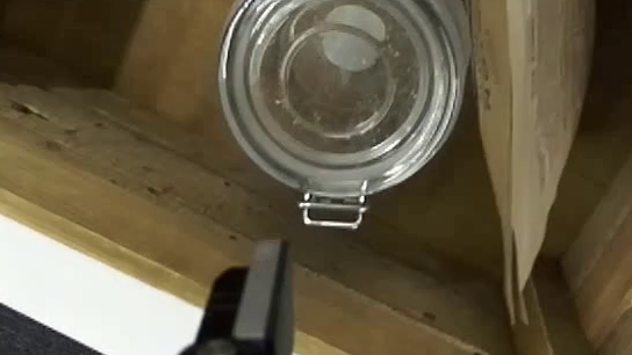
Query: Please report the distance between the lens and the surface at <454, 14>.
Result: 0.296 m
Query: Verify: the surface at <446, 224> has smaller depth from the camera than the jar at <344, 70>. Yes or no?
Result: No
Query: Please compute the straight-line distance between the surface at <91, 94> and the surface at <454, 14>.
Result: 0.197 m
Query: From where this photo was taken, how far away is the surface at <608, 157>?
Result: 0.394 m
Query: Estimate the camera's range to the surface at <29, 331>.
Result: 1.383 m
